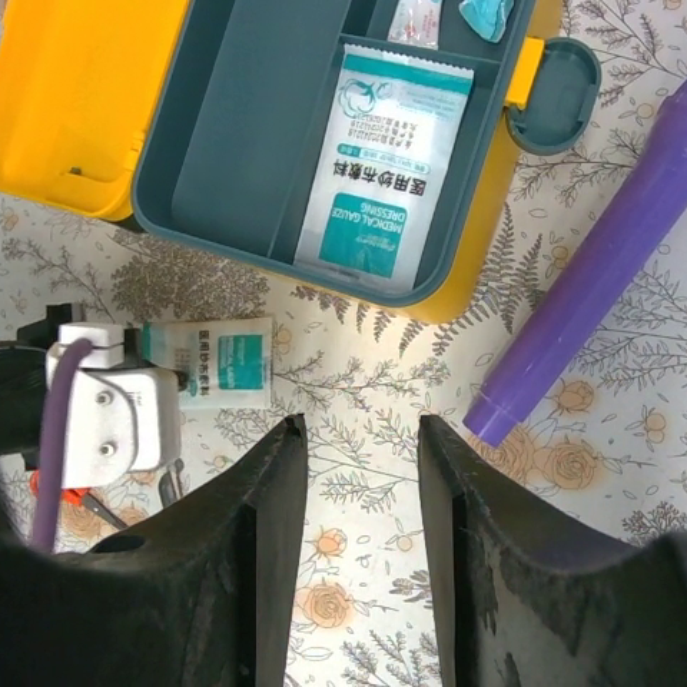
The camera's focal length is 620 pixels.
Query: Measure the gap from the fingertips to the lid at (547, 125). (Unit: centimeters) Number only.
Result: 17.9
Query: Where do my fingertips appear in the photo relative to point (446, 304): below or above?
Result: below
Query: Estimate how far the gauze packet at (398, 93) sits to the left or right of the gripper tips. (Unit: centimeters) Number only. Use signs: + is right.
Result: 1.5
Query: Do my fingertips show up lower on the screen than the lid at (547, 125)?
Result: yes
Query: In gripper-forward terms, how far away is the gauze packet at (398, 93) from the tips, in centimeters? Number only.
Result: 17.8
